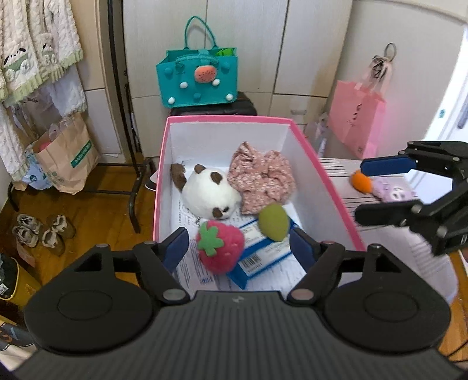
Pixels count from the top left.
Operator: How wide is the green plush fruit located at (273, 222), so I know how far to open the claw?
Robot: 43 mm.
Operator: i need the depth for the crumpled floral cloth located at (260, 181)
Robot: 300 mm.
Operator: What distance separates the pale purple plush located at (393, 190) from the camera?
Robot: 373 mm.
Operator: From where this photo was taken, how far away is the green plush fruit located at (273, 222)?
Robot: 283 mm.
Operator: If you stretched a string from the orange plush located at (361, 181) straight to the panda toy located at (209, 194), how long would it be?
Robot: 311 mm.
